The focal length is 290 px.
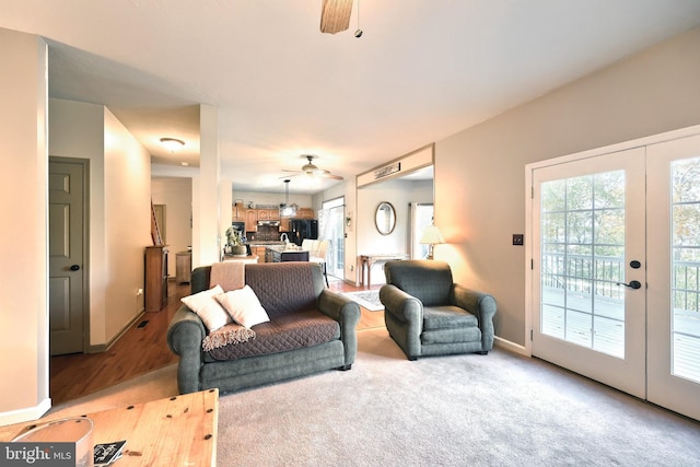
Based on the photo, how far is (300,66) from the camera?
90.7 inches

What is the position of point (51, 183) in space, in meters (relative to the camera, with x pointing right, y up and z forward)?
(-3.09, 0.52, 2.96)

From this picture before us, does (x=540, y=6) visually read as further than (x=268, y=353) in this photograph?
No

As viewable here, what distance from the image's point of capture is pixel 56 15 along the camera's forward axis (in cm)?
177

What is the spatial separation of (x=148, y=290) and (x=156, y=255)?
58 cm

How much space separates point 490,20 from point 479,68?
21.6 inches

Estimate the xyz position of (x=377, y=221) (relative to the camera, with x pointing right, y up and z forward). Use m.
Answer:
(0.66, 0.29, 6.78)

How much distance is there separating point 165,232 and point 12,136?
5573mm

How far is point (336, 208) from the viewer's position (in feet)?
27.0

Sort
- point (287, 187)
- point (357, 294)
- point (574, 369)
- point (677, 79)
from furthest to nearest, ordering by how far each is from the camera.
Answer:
point (287, 187), point (357, 294), point (574, 369), point (677, 79)

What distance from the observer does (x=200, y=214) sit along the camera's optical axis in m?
3.07

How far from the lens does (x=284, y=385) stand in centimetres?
238

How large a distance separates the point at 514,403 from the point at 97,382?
3450 mm

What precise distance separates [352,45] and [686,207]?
2579 millimetres

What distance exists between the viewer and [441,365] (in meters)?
2.76

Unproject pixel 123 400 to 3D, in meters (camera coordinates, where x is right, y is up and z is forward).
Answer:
(-1.76, -1.30, 2.21)

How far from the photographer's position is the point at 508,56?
2.17 m

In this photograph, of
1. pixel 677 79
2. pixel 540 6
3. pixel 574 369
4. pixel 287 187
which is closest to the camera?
pixel 540 6

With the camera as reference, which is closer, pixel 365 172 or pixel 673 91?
pixel 673 91

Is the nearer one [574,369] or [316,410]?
[316,410]

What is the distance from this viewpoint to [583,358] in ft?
8.27

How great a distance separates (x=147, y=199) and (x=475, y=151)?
5035 mm

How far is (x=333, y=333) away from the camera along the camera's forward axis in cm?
255
